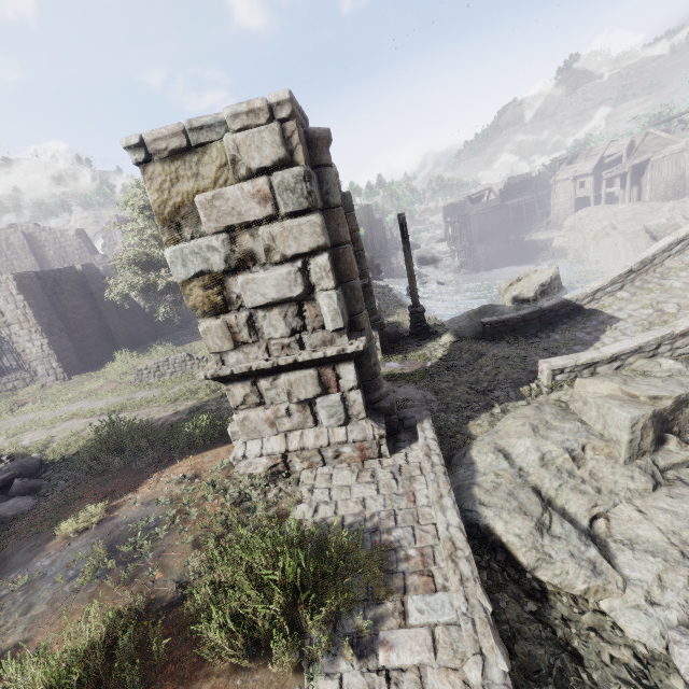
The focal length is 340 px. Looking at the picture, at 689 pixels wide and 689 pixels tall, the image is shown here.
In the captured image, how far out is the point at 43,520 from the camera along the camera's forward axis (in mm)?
6746

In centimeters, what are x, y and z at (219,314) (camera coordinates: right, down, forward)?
(-216, -51, 593)

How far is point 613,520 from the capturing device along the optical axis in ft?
16.9

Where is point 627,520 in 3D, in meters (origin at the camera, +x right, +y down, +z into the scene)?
(4.17, 2.59, 5.08)

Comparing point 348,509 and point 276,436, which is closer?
point 348,509

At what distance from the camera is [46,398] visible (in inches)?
627

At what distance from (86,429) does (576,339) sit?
1511 centimetres

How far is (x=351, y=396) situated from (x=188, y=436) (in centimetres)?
444

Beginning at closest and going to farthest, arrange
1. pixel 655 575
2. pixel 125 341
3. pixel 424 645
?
pixel 424 645 → pixel 655 575 → pixel 125 341

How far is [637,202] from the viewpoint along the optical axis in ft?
109

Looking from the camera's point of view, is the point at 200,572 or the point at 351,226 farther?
the point at 351,226

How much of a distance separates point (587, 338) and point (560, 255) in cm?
3307

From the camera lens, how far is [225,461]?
723cm

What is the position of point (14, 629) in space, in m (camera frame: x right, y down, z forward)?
(-4.30, 3.71, 4.49)

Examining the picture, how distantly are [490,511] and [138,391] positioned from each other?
12976 mm

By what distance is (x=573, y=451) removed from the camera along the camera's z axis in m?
6.11

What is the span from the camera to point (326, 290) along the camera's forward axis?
18.5ft

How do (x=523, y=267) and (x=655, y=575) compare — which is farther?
(x=523, y=267)

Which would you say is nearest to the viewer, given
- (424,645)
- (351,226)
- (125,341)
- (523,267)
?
(424,645)

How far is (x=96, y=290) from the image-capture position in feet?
71.8

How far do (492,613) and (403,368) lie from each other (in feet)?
24.0

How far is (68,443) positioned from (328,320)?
9607 mm

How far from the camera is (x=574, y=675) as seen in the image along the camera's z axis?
11.5 ft
